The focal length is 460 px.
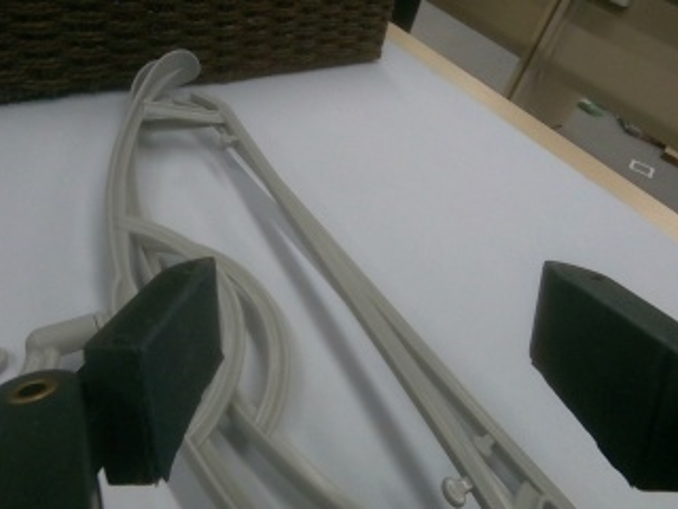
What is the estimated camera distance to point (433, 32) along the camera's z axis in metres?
2.33

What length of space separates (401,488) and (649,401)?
0.14 m

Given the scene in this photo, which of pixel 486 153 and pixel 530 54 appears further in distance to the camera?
pixel 530 54

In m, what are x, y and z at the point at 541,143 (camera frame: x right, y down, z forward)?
(0.211, -0.116, 0.482)

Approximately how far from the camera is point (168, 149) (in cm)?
30.9

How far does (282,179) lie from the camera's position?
1.032ft

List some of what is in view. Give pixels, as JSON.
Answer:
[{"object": "long straight hanger bar", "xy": [384, 327]}]

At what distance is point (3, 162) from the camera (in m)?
0.27

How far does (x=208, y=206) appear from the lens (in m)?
0.28

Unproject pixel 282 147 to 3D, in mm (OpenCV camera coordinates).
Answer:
(-42, -79, 341)

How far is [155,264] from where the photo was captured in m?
0.23

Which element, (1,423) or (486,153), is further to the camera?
(486,153)

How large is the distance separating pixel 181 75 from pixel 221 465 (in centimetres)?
27.9

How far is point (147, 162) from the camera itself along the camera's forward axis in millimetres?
295

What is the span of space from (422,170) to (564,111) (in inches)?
81.80

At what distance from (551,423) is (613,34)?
1617 millimetres

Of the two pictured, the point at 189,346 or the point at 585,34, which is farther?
the point at 585,34

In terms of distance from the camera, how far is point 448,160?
0.38 m
